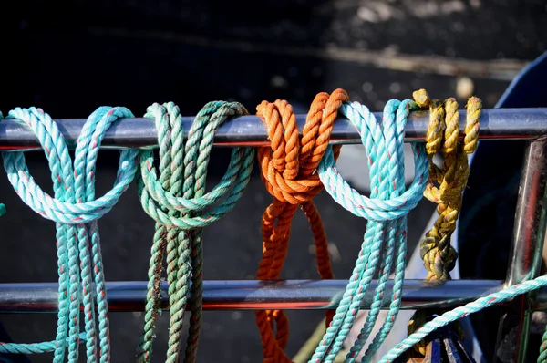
(1) Work out how far the rope at pixel (445, 190) is from the camera's viewpoint.
(A) 80.6 centimeters
(B) 171.0 centimeters
(C) 249.1 centimeters
(D) 117.4 centimeters
Solution: (D)
